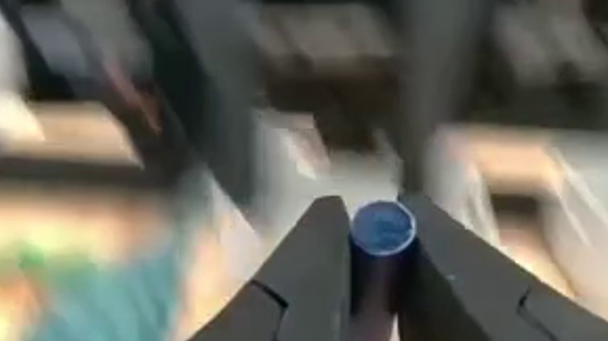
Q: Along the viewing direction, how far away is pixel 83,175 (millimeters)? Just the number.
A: 617
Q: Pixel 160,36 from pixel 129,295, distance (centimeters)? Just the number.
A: 7.3
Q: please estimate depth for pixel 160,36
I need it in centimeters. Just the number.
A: 18.2
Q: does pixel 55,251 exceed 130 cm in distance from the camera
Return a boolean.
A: false
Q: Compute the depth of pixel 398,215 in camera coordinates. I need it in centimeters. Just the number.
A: 9.4
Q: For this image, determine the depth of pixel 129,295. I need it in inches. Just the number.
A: 7.7
